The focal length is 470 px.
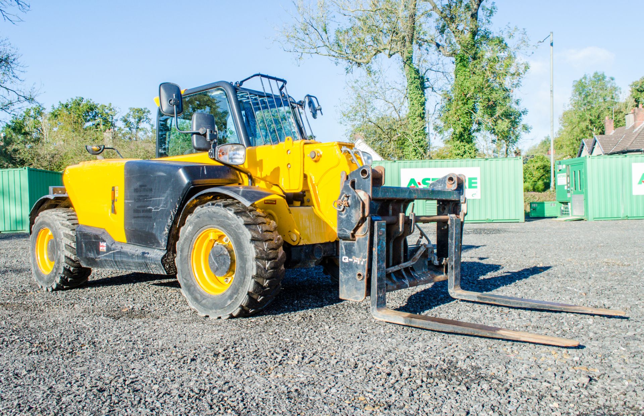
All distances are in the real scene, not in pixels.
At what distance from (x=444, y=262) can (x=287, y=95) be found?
2.74 metres

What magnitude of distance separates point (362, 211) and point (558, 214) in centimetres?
2244

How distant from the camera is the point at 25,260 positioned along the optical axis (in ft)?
32.3

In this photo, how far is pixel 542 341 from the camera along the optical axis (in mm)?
3480

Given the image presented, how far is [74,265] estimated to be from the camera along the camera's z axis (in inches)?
239

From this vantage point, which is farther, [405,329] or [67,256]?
[67,256]

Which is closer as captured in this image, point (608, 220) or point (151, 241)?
point (151, 241)

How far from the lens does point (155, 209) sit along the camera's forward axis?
5086 millimetres

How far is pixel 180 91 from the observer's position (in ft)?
15.4

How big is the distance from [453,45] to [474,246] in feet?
66.8

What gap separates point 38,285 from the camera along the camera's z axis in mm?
6742

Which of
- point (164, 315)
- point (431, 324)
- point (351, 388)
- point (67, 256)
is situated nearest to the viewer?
point (351, 388)

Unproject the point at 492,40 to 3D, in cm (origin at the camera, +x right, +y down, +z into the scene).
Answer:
(983, -966, 2714)

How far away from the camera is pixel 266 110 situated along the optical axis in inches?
215

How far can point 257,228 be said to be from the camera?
4.25m

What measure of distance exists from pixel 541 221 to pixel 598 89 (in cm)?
6471

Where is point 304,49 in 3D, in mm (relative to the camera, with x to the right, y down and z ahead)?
(-1035, -9500, 28219)

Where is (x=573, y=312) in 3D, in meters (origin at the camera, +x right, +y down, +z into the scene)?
(2.45, 1.02, 4.58)

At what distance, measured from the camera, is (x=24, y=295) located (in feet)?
19.8

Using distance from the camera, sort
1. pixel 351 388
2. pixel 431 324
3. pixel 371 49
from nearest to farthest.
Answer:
1. pixel 351 388
2. pixel 431 324
3. pixel 371 49

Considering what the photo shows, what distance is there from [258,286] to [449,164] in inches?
725

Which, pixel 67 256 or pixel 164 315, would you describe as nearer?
pixel 164 315

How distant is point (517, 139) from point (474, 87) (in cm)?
410
